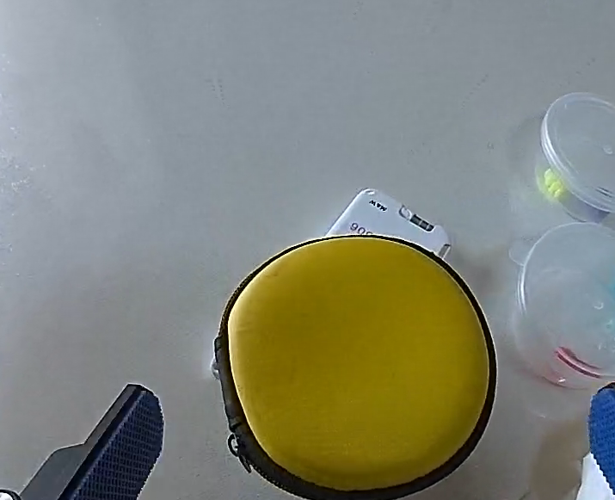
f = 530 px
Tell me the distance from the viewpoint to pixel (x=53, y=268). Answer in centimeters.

18.6 cm

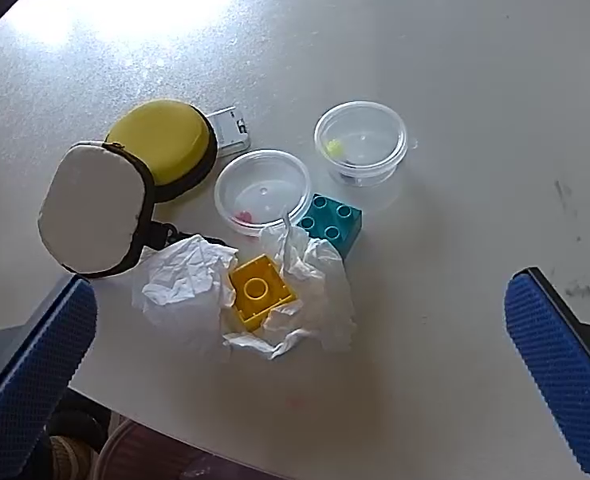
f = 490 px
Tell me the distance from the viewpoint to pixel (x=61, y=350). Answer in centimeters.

9.4 cm

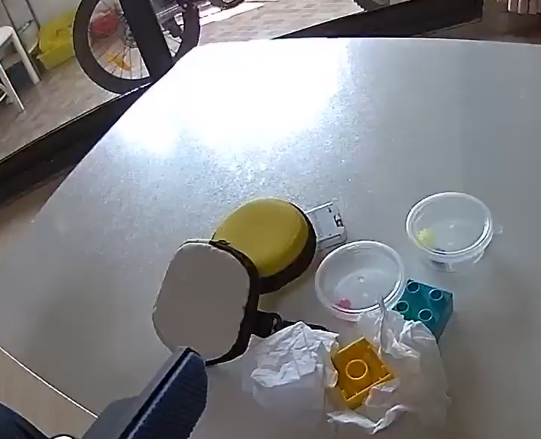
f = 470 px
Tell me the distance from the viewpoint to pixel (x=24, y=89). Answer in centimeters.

253.1 cm

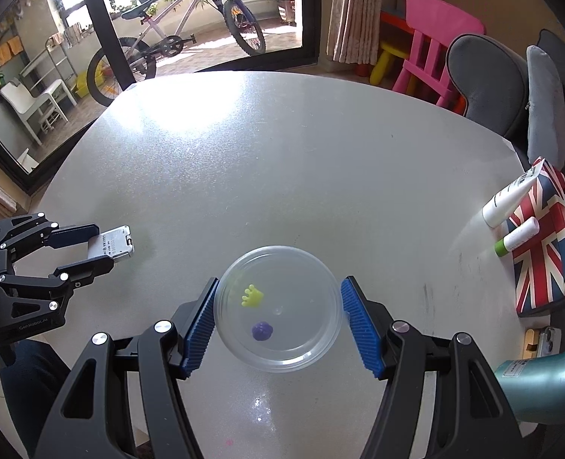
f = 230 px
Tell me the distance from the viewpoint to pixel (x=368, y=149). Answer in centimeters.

24.9 cm

